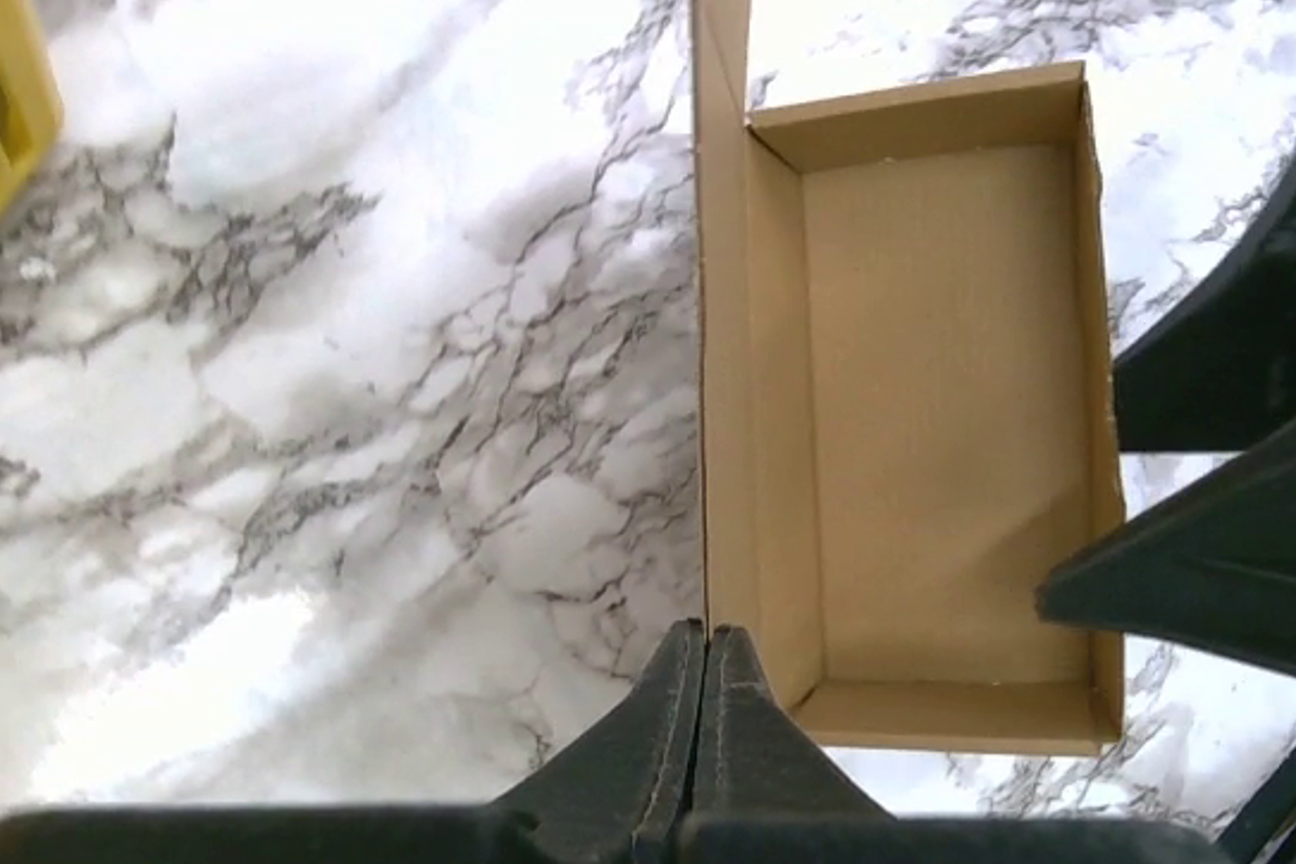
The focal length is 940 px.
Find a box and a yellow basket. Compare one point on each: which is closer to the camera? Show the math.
Box: pixel (912, 433), depth: about 30.1 cm
Yellow basket: pixel (20, 103), depth: about 22.3 cm
Depths: 22.3 < 30.1
Closer: yellow basket
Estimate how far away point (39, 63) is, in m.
0.223
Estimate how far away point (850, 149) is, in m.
0.279
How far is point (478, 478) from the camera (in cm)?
29.3
